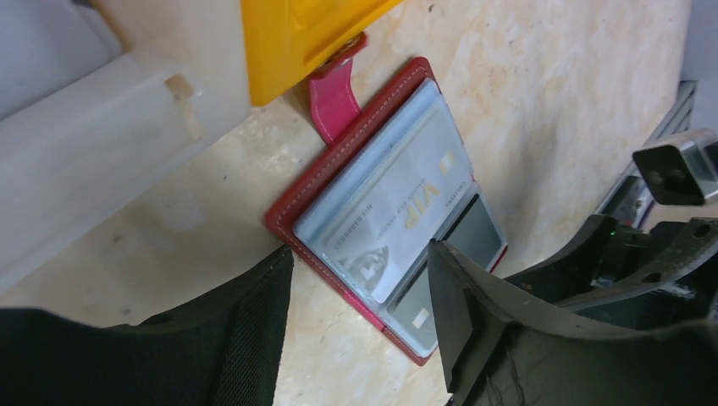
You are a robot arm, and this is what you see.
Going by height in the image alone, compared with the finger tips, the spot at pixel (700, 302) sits lower.
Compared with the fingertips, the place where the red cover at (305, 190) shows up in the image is higher.
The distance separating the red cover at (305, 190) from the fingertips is 1.3 in.
